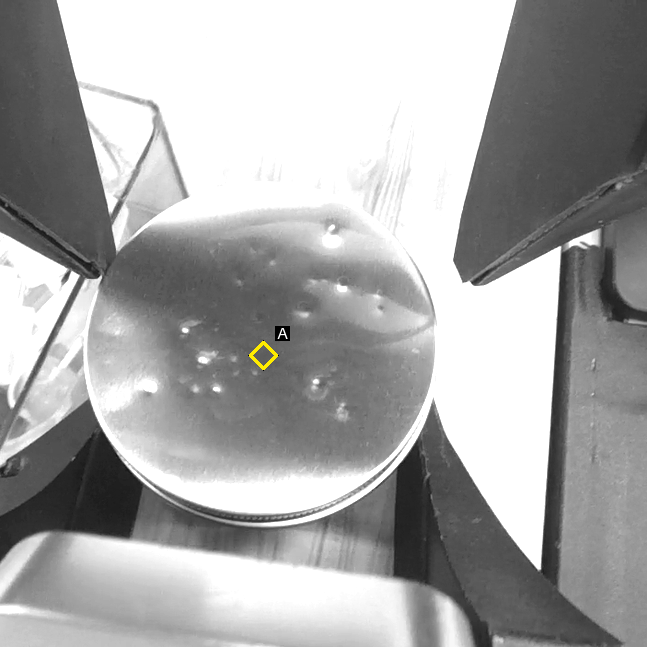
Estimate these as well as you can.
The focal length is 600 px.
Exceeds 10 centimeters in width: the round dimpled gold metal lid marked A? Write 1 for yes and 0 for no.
0
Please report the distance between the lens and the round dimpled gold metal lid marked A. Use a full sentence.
From the lens, the round dimpled gold metal lid marked A is about 13.4 centimeters away.
